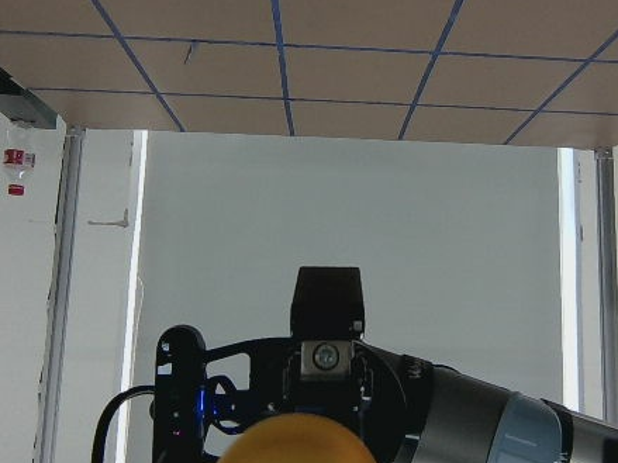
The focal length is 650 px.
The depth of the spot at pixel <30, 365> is 253 cm.
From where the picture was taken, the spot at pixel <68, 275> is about 140 cm away.
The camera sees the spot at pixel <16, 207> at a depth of 261 cm.
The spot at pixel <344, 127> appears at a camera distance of 138 cm.
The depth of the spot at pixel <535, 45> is 95 cm.
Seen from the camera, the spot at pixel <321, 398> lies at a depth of 25 cm.
